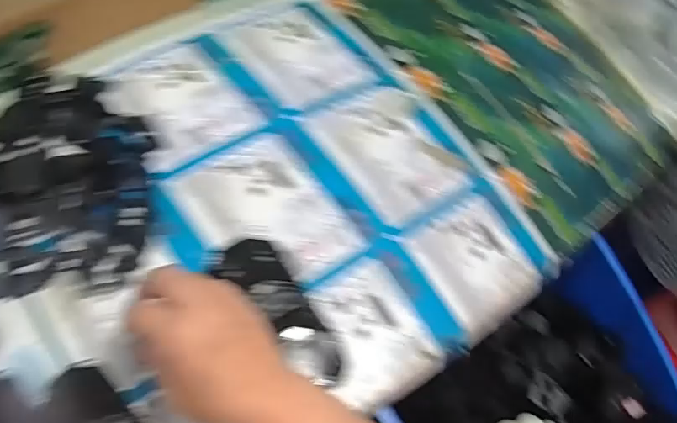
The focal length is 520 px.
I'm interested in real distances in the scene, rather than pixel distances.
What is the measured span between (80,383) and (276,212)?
21.0cm

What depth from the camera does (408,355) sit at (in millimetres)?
394

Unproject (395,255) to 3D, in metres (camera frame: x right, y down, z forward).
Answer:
(0.048, 0.036, 0.437)

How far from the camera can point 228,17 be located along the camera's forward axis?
0.543 m

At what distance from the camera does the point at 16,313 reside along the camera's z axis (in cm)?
32.9

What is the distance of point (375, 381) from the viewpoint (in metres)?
0.376

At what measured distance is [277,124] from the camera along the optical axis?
47.8 cm

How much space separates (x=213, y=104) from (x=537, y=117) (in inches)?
14.68

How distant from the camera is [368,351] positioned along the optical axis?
38.5 centimetres

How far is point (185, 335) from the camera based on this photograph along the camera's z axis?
0.275 metres

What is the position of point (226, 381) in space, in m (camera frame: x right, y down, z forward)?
(-0.061, 0.093, 0.268)

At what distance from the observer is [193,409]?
0.268 m

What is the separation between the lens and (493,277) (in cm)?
45.3

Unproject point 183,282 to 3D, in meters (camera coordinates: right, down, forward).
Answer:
(-0.094, 0.042, 0.302)
